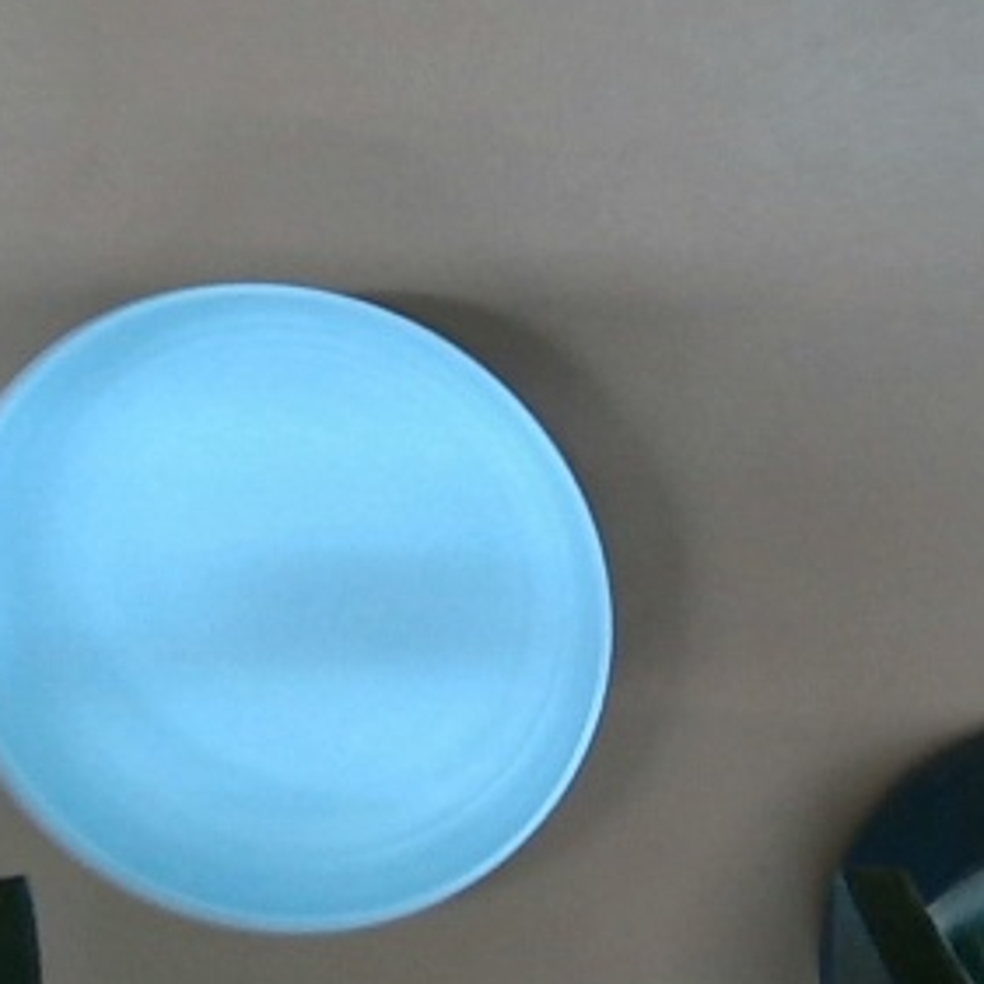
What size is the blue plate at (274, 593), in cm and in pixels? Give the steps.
Actual size ≈ 19.6 cm
Opposite edges: (33, 365), (513, 846)
Apparent size = √((513 - 33)² + (846 - 365)²) = 680 px
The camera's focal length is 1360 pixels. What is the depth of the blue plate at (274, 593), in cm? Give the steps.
Depth = focal length · actual size / apparent size = 1360 · 19.6 / 680 = 39.2 cm
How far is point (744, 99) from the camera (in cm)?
37.9
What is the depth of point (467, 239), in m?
0.396
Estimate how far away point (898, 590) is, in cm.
39.5
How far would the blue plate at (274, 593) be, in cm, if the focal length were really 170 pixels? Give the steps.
Depth = focal length · actual size / apparent size = 170 · 19.6 / 680 = 4.9 cm
